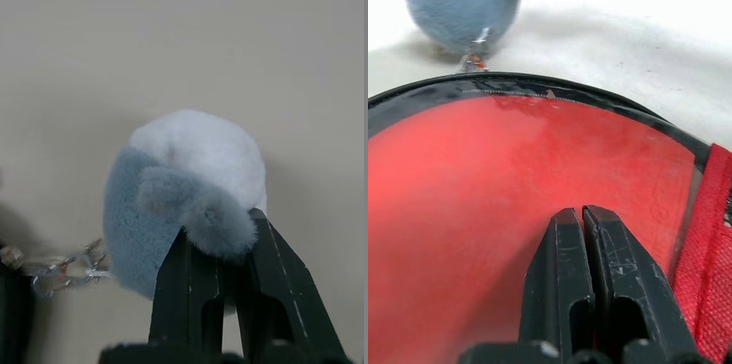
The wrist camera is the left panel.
Query: Which sits closer to the camera, the point at 237,273 or the point at 36,281, in this frame?
Result: The point at 237,273
Query: Is the camera more than 18cm away from the grey-blue plush zipper charm at 187,193?
Result: No
Query: Could you estimate how far the point at 166,124 is from the camera? (Unit: cm)
Result: Roughly 10.5cm
Query: What's the camera depth reading for the point at 177,124? (Unit: cm)
Result: Roughly 10.4cm
